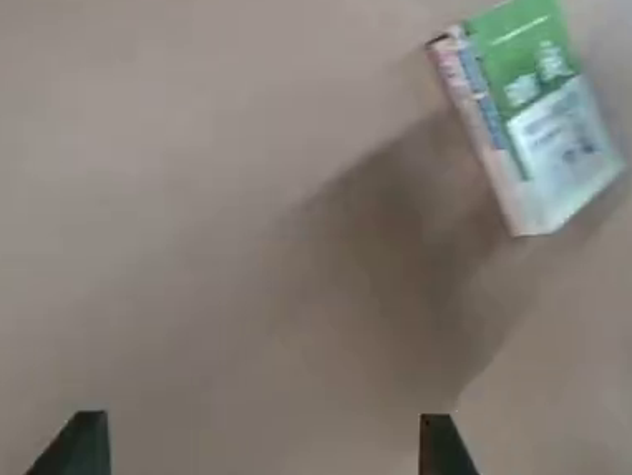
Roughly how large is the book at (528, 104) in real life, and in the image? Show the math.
True size ≈ 23.6 cm
Opposite edges: (487, 12), (576, 211)
Apparent size = √((576 − 487)² + (211 − 12)²) = 218 px
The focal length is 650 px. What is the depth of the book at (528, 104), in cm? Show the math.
Distance from the camera = focal length × true size / apparent size = 650 × 23.6 / 218 = 70.4 cm
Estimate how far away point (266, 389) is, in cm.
49.3
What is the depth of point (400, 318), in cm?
58.7
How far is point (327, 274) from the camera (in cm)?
54.5
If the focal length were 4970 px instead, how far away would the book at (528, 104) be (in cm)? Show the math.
Distance from the camera = focal length × true size / apparent size = 4970 × 23.6 / 218 = 538.0 cm
